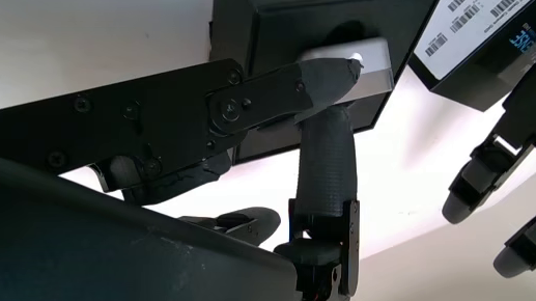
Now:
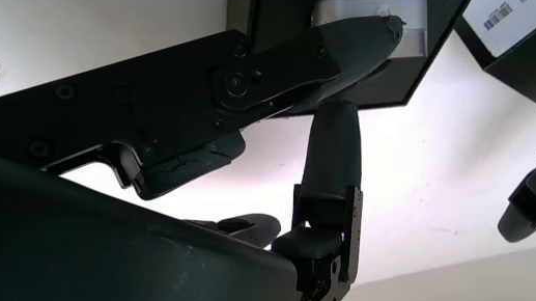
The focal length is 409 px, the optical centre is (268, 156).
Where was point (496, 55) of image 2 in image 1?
[438, 78]
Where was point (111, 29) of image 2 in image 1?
hidden
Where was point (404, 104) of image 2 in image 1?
[372, 127]
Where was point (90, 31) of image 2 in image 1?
hidden
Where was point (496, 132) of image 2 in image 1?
[436, 126]
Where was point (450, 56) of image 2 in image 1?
hidden
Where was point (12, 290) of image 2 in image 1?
on the gripper
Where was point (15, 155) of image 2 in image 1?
on the gripper
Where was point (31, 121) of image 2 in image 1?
on the gripper
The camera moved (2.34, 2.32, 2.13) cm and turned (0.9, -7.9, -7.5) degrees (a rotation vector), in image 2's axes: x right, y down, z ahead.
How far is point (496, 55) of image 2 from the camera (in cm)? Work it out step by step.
Match in image 1: (438, 78)
Lens distortion: small
With the camera's turn undone = (438, 78) rotated by (-0.9, 7.9, 7.5) degrees = (517, 107)
Disparity in y = 107 - 55 = 52 px
Pixels from centre = 107 - 156 = -49 px
Depth = (focal length × move down - pixels from centre × move ahead) / disparity = (409 × 2.32 - (-49) × 2.13) / 52 = (948.88 - (-104.37)) / 52 = 1053.25 / 52 = 20.3 cm
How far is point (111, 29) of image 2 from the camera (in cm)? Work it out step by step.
Match in image 1: hidden, so can't triangulate
Estimated depth ≈ 17.9 cm
